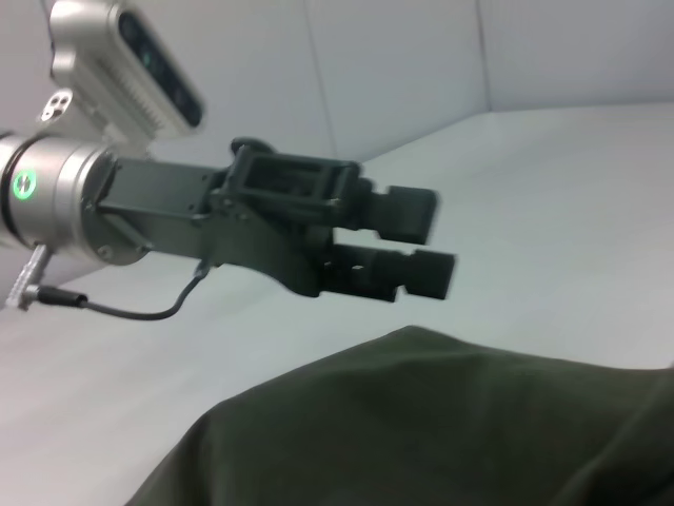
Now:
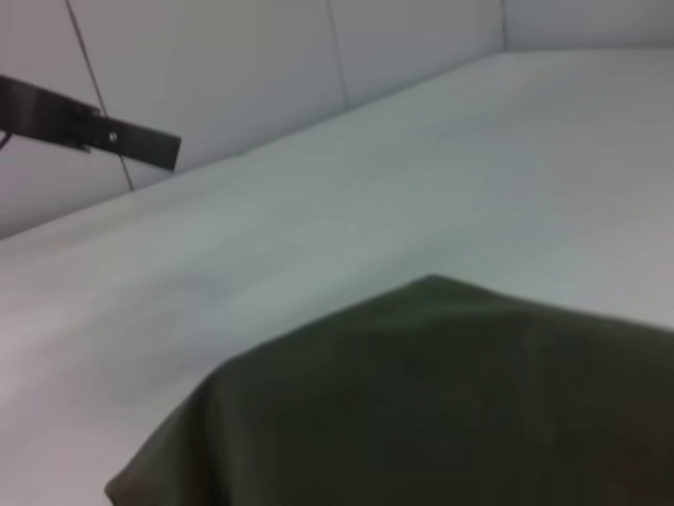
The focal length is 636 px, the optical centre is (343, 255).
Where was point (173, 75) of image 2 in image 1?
[172, 143]
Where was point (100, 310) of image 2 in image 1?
[101, 376]
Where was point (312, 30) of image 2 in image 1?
[305, 97]
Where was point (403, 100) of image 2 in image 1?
[394, 160]
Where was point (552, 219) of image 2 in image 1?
[536, 279]
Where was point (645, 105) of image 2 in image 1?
[624, 164]
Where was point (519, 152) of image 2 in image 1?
[505, 211]
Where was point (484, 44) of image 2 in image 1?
[471, 105]
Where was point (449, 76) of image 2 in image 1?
[438, 136]
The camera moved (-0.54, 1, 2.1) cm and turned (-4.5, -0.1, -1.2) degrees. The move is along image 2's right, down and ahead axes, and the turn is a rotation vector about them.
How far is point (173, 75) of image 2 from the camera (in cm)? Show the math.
Same point in image 1: (172, 143)
Lens distortion: small
Corrected for the turn = (172, 143) rotated by (4.5, 0.1, 1.2) degrees = (173, 87)
Shift in y = 87 - 75 = 12 px
Pixels from centre = 87 - 255 = -168 px
Depth = (focal length * move down - pixels from centre * move ahead) / shift = (636 * 1 - (-168) * 2.1) / 12 = (636 - (-352.8)) / 12 = 988.8 / 12 = 82.4 cm
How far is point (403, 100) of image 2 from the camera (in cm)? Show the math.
Same point in image 1: (394, 160)
Lens distortion: small
Corrected for the turn = (394, 160) rotated by (4.5, 0.1, 1.2) degrees = (398, 109)
Shift in y = 109 - 100 = 9 px, too small to triangulate
Estimated depth: about 102.5 cm
